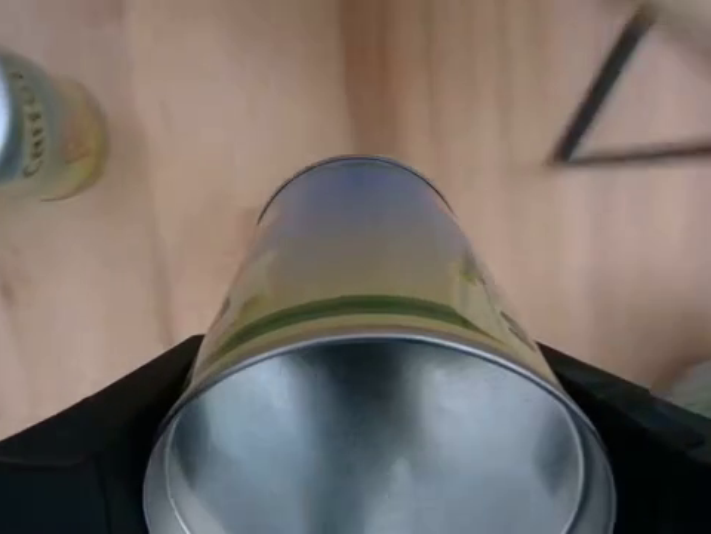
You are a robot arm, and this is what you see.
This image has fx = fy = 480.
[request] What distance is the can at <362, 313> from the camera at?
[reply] About 7.1cm.
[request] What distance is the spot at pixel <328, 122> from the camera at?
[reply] About 26.2cm.
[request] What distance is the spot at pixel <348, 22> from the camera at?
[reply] About 25.7cm.
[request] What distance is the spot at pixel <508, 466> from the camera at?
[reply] About 8.3cm.
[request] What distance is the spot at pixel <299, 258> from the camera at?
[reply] About 8.9cm.
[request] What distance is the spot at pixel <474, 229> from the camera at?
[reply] About 28.4cm.
